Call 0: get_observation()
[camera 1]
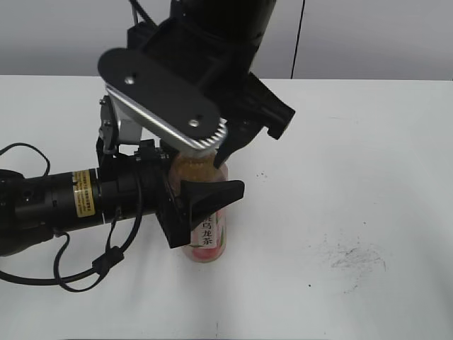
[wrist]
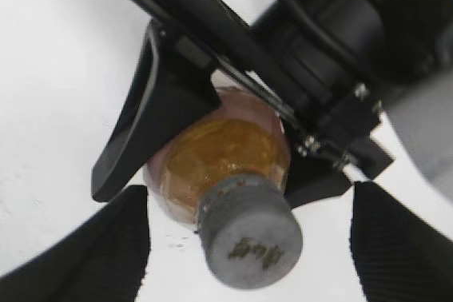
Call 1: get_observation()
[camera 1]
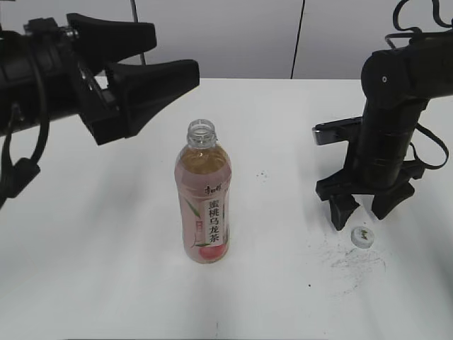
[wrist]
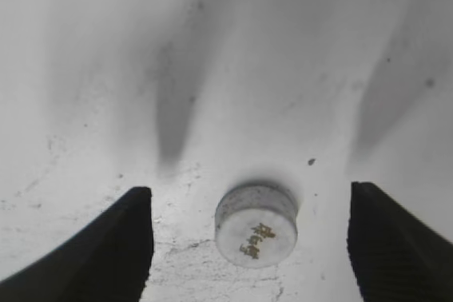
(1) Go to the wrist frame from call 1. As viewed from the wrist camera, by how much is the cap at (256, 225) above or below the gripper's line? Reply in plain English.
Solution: 0.9 centimeters down in the wrist view.
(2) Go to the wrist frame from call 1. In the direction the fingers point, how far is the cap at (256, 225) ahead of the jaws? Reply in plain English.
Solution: Estimated 0.7 centimeters.
